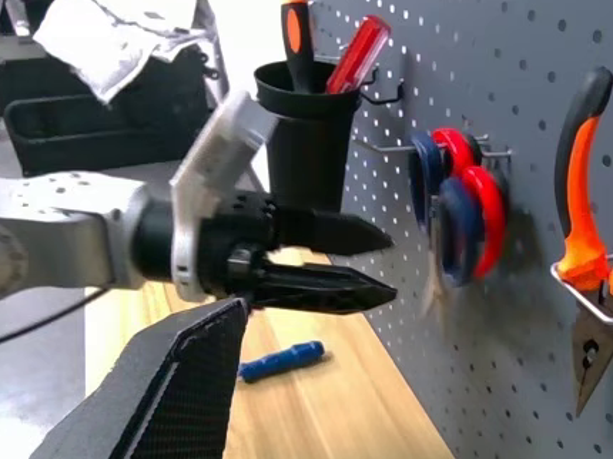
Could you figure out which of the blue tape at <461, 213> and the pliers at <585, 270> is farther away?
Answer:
The blue tape is further.
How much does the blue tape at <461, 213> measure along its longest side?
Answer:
0.062 m end to end.
